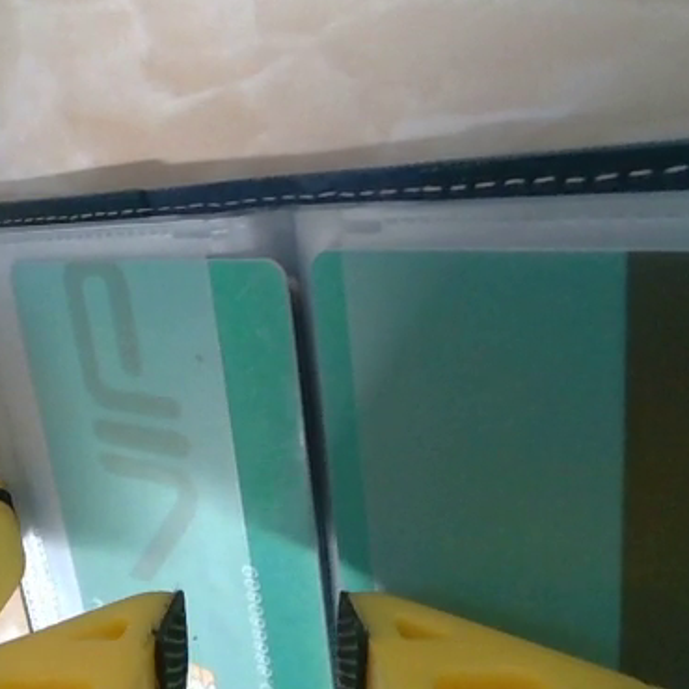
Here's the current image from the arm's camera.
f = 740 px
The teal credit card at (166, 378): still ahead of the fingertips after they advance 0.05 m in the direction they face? no
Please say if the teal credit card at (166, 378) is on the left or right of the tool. left
